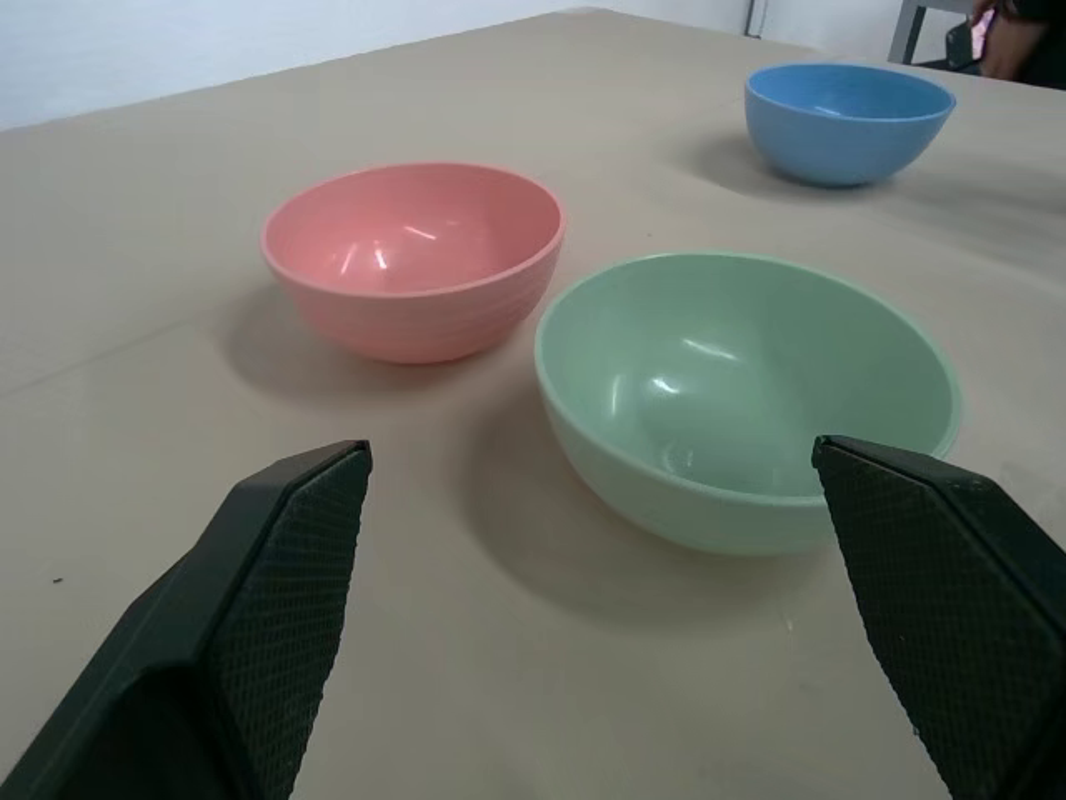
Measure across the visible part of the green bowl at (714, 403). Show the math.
Physical span: about 12.3 cm
Endpoints: (541, 396), (957, 414)
Span in the image = sqrt((957 - 541)^2 + (414 - 396)^2) = 416 px
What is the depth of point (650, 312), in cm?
27.1
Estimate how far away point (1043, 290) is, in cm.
33.7
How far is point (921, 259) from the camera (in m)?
0.37
